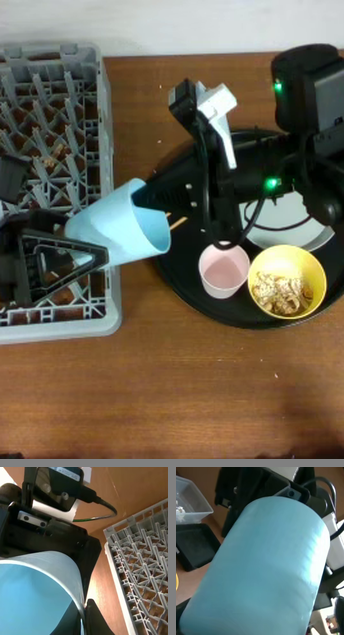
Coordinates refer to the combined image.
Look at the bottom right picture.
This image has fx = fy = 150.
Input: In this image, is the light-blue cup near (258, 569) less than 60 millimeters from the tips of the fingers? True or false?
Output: true
